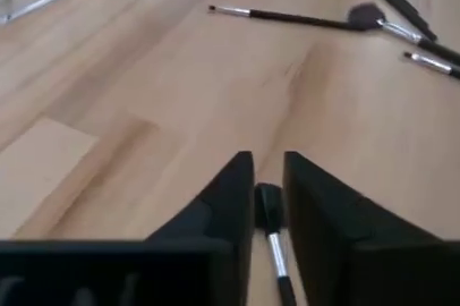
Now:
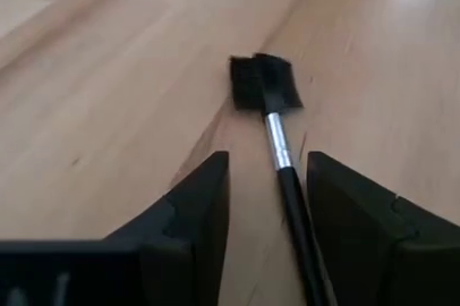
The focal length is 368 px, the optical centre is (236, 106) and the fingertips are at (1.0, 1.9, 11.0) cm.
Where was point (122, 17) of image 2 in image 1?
[152, 152]
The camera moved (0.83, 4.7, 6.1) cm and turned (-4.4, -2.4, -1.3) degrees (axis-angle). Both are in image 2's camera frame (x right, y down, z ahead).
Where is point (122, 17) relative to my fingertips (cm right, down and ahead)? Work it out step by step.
Same point in image 1: (152, 152)
Lens distortion: small
Corrected for the turn = (152, 152) rotated by (4.4, 2.4, 1.3) degrees = (168, 122)
Shift in y = 122 - 17 = 105 px
Pixels from centre = 122 - 106 = 16 px
Depth = (focal length * move down - pixels from centre * move ahead) / shift = (368 * 4.7 - 16 * 6.1) / 105 = (1729.6 - 97.6) / 105 = 1632 / 105 = 15.5 cm
Right of the camera = (x - centre x) * depth / focal length = (122 - 236) * 15.5 / 368 = -4.8 cm
Down from the camera = (y - centre y) * depth / focal length = (17 - 106) * 15.5 / 368 = -3.7 cm
From the fingertips = (right, down, depth) - fingertips = (-4.8, -3.7, 15.5) - (1.0, 1.9, 11.0) = (-5.8, -5.6, 4.5) cm
Would closing now pinch that exact spot? no
